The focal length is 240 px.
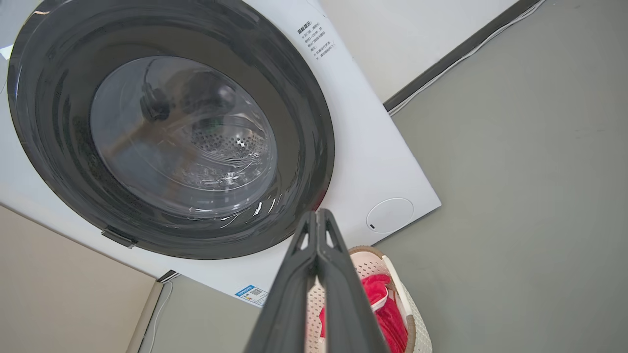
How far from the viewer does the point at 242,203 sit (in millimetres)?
549

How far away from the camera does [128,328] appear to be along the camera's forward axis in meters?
1.29

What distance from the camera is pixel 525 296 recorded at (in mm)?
392

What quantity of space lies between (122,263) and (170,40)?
5.018ft

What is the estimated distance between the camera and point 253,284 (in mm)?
711

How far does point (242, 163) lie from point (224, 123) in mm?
90

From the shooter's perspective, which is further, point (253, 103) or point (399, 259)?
point (399, 259)

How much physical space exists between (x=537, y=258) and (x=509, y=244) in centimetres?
5.0

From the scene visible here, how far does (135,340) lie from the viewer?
4.223 feet

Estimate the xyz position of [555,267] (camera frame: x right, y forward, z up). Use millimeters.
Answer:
(404, 387, -121)

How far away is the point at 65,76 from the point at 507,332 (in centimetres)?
78.2

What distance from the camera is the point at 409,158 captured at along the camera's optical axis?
0.52 meters

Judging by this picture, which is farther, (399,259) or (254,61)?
(399,259)

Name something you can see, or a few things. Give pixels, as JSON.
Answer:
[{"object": "basket", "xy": [416, 323]}]

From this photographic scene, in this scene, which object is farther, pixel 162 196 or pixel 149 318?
pixel 149 318

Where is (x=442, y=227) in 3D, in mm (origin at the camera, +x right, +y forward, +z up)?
(306, 575, -76)

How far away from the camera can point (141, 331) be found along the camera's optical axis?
132.3 cm

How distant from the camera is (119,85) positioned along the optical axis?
371 mm
